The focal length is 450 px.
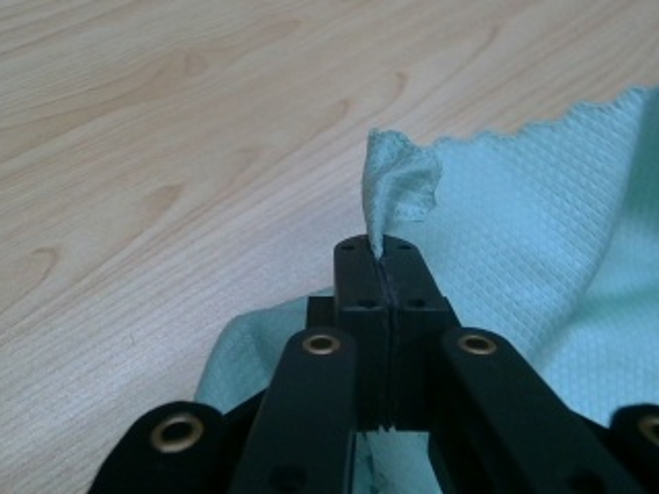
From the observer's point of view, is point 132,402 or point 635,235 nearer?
point 132,402

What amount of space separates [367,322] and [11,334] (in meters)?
0.133

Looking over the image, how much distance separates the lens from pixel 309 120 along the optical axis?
0.199 meters

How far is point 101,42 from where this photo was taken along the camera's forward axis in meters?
0.213

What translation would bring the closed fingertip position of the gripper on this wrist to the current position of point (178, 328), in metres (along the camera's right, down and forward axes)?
(-0.061, 0.020, 0.040)

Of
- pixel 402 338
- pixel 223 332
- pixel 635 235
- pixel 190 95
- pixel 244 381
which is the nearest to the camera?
pixel 402 338

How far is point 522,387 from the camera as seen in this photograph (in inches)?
2.44

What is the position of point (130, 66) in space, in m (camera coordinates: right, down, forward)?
(-0.093, -0.084, 0.207)

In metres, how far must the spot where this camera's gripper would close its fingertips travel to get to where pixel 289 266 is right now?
0.058

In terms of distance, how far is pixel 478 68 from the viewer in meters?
0.220

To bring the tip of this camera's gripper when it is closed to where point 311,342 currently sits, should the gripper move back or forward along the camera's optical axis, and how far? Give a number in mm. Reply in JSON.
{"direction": "back", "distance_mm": 38}

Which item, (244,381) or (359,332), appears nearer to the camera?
(359,332)

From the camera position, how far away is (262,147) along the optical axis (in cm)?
19.1

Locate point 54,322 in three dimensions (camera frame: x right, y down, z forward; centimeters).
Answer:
(-9.4, 2.6, 15.2)

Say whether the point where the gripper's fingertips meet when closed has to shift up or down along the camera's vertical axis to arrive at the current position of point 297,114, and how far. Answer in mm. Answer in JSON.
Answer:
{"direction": "up", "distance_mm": 67}

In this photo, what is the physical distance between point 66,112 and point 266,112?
86 mm

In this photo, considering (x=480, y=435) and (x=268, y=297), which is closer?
(x=480, y=435)

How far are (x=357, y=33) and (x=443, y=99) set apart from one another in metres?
0.058

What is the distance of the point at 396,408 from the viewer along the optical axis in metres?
0.081

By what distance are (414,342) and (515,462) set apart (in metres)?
0.032

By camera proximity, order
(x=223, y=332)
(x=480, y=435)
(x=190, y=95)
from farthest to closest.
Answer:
(x=190, y=95)
(x=223, y=332)
(x=480, y=435)

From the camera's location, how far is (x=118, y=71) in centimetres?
20.5

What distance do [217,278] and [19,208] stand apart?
8.3cm

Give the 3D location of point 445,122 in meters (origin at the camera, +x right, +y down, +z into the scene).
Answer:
(0.053, -0.057, 0.203)

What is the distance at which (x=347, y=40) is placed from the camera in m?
0.223

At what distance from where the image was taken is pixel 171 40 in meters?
0.217

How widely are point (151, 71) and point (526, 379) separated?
0.207 metres
